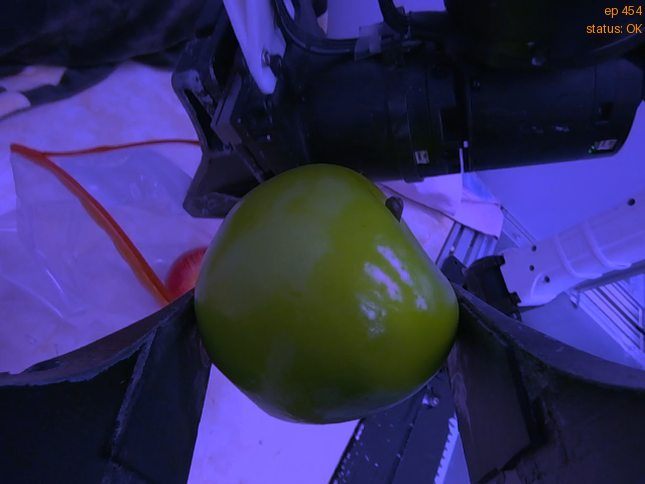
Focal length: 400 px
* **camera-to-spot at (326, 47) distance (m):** 0.143
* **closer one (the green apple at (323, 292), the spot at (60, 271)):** green apple at (323, 292)
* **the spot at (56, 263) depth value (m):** 0.370
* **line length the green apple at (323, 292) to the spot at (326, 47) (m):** 0.095
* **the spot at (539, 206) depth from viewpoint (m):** 0.736
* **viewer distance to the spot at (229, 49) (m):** 0.134
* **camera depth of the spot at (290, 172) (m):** 0.117
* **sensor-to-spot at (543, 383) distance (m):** 0.074
